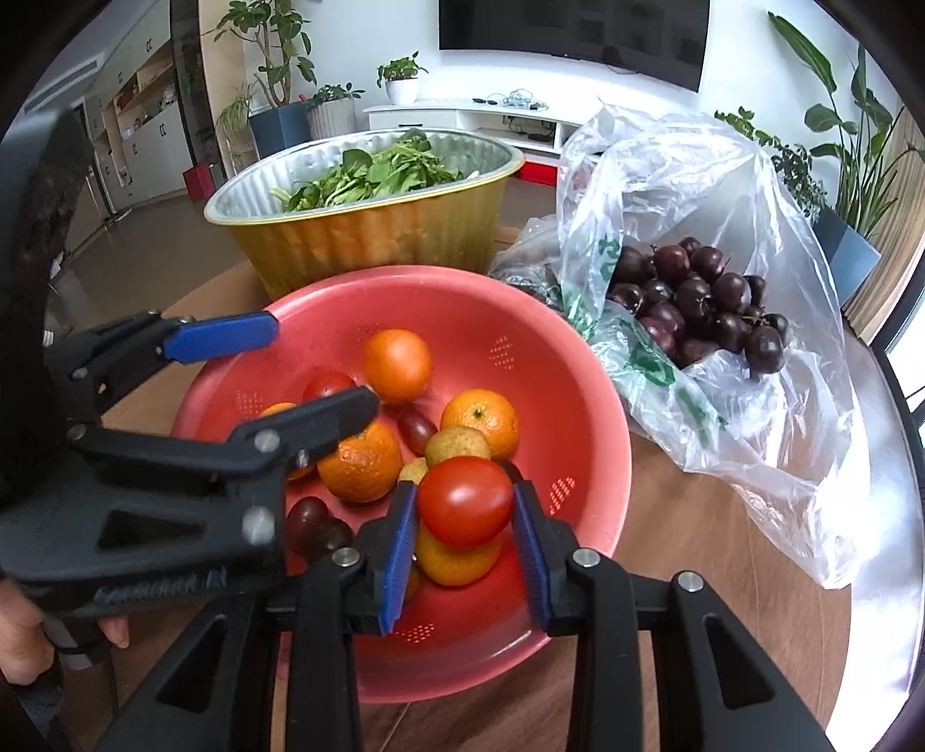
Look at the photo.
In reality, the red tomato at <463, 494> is 0.030 metres wide.
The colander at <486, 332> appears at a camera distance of 0.180 metres.
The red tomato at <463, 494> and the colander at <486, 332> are 0.099 metres apart.
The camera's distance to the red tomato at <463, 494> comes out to 0.104 metres.
